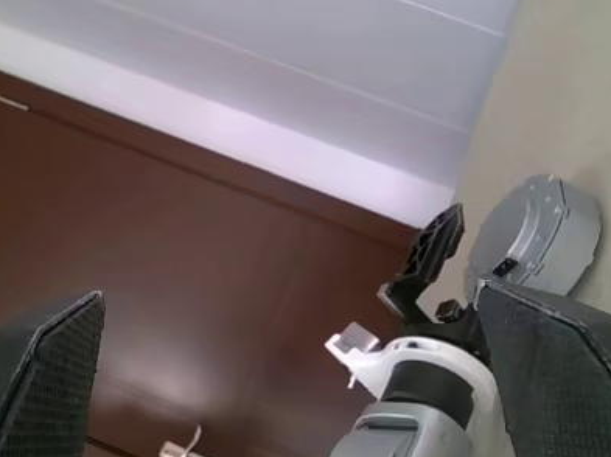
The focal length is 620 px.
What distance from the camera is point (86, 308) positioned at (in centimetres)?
9.1

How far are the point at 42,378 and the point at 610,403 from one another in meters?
0.066

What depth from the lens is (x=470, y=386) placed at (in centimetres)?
30.7

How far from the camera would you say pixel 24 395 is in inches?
2.58

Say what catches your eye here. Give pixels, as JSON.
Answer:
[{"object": "brown door", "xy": [136, 280]}]

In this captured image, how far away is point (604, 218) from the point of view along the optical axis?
0.383 meters

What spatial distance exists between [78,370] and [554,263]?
350mm

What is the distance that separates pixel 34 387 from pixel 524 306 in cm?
6.8

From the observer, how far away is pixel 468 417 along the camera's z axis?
1.000 ft

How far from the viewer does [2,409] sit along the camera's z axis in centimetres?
6.2

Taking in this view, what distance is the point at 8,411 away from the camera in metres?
0.063

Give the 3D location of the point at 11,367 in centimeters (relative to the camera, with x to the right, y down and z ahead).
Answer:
(-3.4, 1.6, 6.7)

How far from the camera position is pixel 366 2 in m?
1.018

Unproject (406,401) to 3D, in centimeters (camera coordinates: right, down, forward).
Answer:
(4.4, 7.7, 27.7)

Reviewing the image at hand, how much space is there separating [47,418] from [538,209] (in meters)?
0.380

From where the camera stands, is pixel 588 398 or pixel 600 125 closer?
pixel 588 398
